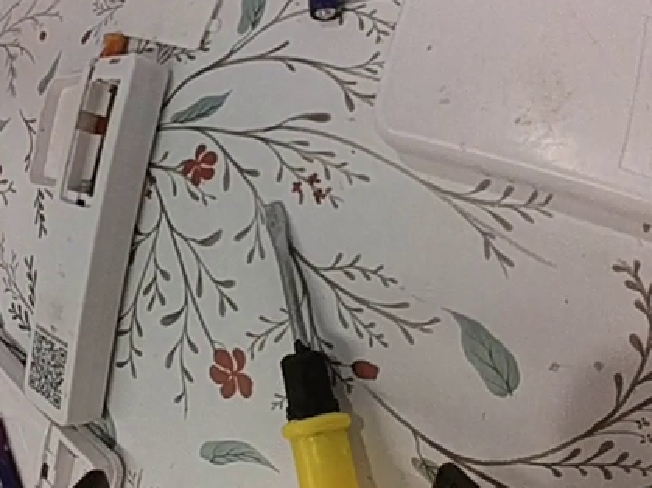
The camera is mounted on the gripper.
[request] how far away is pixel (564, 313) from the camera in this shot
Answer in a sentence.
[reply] The distance between the lens and pixel (564, 313) is 124 millimetres.
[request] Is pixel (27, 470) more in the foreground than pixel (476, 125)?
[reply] No.
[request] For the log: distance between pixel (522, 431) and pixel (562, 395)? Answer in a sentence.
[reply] Pixel (522, 431) and pixel (562, 395) are 14 millimetres apart.
